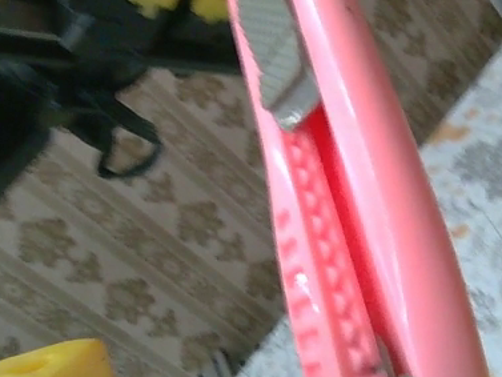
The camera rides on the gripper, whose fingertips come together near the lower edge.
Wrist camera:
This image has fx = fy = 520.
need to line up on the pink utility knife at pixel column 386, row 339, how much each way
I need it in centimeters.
right by 0.8 cm / up by 1.6 cm
